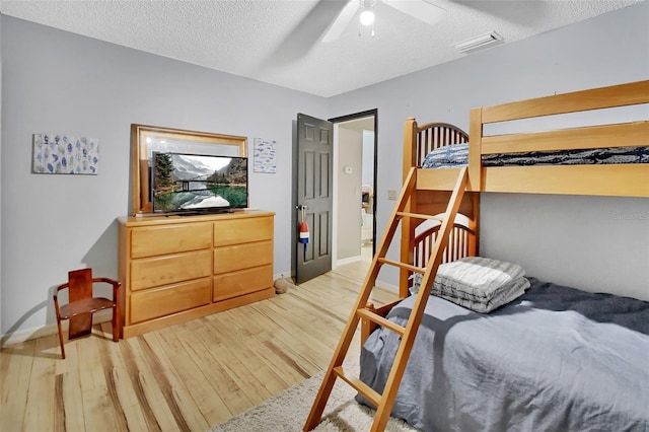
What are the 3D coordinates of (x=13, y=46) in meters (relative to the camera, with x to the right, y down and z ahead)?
(-2.28, -1.24, 2.26)

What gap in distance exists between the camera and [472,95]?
283 cm

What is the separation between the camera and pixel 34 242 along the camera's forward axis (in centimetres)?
240

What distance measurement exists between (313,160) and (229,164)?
1150mm

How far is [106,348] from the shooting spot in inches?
90.3

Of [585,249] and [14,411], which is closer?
[14,411]

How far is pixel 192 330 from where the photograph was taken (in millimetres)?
2604

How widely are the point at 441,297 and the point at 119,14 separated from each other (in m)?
2.91

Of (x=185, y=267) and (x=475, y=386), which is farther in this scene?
(x=185, y=267)

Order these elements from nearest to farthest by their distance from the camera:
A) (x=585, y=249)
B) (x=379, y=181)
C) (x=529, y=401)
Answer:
1. (x=529, y=401)
2. (x=585, y=249)
3. (x=379, y=181)

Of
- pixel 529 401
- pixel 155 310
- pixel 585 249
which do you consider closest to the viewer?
pixel 529 401

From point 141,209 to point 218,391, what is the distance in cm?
185

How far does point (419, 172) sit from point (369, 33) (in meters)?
1.28

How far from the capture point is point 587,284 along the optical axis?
2.17 m

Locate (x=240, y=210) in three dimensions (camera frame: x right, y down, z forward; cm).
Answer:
(-92, -6, 340)

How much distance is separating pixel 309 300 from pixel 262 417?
5.46 ft

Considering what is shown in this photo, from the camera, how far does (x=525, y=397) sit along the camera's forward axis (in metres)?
1.20

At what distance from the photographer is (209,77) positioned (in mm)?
3213

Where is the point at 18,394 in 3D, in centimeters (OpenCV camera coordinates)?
(-176, 103, 178)

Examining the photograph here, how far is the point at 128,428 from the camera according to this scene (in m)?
1.55

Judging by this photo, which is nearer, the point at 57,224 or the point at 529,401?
the point at 529,401

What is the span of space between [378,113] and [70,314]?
3424mm

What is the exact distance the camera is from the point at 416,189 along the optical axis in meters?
1.97
